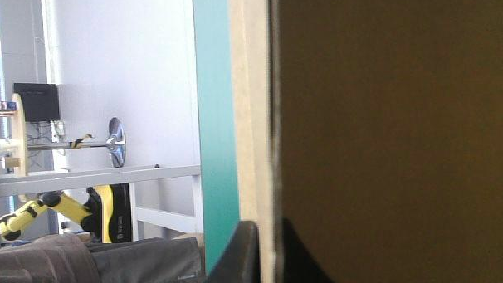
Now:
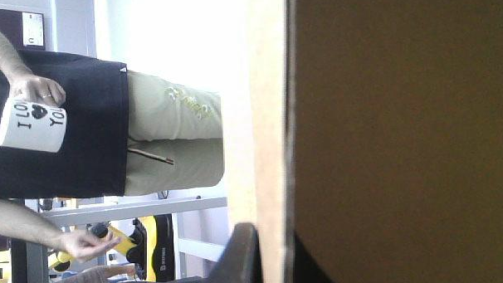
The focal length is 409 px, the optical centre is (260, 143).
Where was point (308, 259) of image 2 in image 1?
on the gripper
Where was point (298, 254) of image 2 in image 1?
on the gripper
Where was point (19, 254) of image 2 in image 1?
out of view
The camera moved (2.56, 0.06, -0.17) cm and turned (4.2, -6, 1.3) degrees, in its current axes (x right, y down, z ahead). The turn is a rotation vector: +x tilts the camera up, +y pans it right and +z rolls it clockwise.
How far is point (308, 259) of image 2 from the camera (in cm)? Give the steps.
Same point in image 1: it moves with the camera, so can't triangulate
Depth by eye ≈ 9.2 cm
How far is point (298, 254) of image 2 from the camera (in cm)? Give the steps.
Same point in image 1: it moves with the camera, so can't triangulate
Depth by eye ≈ 9.5 cm
